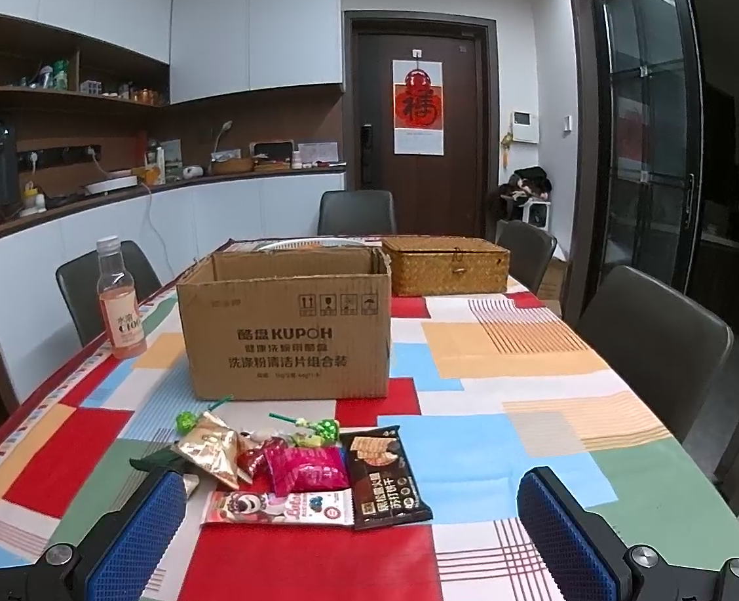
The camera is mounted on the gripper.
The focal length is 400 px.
Input: Please report the distance between the lens and the spot at <681, 496>. A rough figure will do. Don't use digits.
Output: twenty-eight centimetres
Input: How far apart are the spot at <196, 280> and the spot at <404, 342> in real space, point to point? A rough figure will do. Don't use digits.
Output: thirty-two centimetres
Input: 460 centimetres — is the spot at <593, 243> closer than that to the camera? (Y/N)
Output: Y
Input: How far are the spot at <604, 342> and the spot at <259, 148> from each other? A rough figure will do. Don't use digits.
Output: two hundred twenty-four centimetres
Input: Distance from camera: which is greater, the spot at <604, 342> or the spot at <259, 148>?
Output: the spot at <259, 148>
Input: Which is more close to camera, the spot at <114, 139> or the spot at <196, 280>?
Output: the spot at <196, 280>
